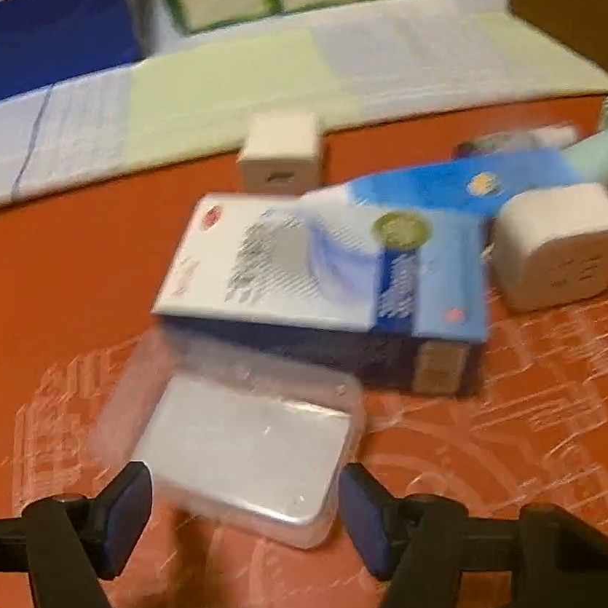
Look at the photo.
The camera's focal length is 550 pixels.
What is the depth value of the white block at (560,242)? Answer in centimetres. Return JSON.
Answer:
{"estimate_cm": 17.9}
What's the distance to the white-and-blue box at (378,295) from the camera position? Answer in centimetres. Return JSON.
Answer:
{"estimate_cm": 18.1}
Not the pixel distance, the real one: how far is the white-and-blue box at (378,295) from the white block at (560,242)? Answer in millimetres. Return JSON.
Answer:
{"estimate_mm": 77}
